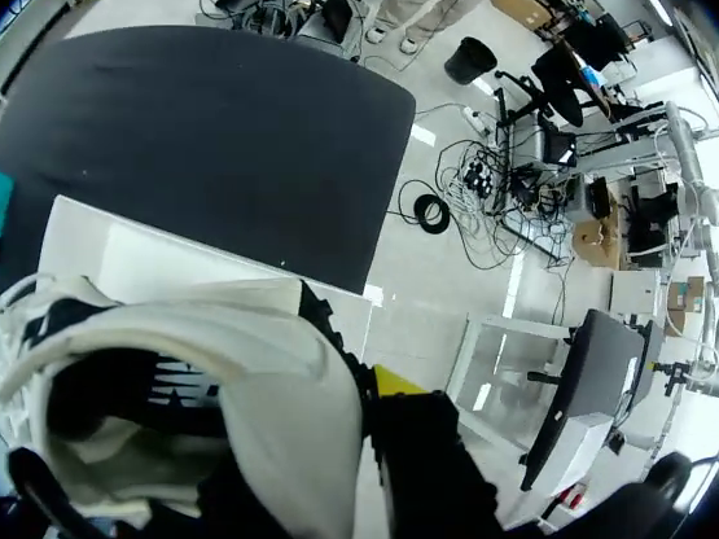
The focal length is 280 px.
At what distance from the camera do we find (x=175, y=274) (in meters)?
0.20

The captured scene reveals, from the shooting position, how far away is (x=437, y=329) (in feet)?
4.36

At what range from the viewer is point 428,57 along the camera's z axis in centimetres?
135.2

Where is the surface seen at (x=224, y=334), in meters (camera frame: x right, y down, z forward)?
(-0.043, 0.021, 0.077)

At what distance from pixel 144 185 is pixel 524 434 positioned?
63.55 inches

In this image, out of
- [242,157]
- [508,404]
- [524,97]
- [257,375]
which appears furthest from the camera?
[524,97]

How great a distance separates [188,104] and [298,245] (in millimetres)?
303

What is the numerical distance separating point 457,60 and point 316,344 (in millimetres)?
1836

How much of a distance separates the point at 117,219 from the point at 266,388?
238 millimetres

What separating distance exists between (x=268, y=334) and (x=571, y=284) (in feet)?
7.95

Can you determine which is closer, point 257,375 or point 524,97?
point 257,375

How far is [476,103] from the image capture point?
1.45 meters

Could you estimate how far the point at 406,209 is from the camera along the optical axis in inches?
50.27

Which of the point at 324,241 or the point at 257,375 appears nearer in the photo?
the point at 257,375

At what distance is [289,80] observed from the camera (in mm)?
362

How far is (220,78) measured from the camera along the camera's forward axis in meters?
0.33

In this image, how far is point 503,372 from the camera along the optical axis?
4.691ft

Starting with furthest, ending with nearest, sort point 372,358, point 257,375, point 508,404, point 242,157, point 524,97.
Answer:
point 524,97, point 508,404, point 372,358, point 242,157, point 257,375

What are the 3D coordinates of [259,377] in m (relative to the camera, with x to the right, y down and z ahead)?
(-0.029, 0.032, 0.071)

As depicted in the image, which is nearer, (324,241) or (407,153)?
(324,241)

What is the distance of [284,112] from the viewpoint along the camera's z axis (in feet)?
1.18

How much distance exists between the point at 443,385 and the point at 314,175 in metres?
1.35

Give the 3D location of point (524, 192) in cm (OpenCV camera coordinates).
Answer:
(98.7, -45.7, 137.2)
